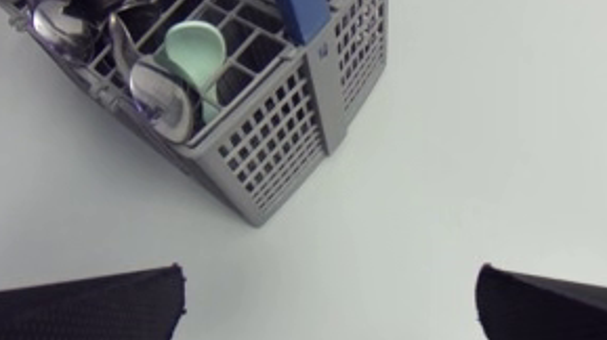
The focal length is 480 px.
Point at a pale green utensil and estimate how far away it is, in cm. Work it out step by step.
Location: (194, 55)
Edges: (185, 78), (226, 45)
Size in the image = sqrt((226 - 185)^2 + (78 - 45)^2) = 53 px
Actual size ≈ 2.1 cm
Distance = focal length * actual size / size in the image = 480 * 2.1 / 53 = 19.0 cm
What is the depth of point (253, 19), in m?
0.210
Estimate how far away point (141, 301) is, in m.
0.082
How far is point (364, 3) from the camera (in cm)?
23.3
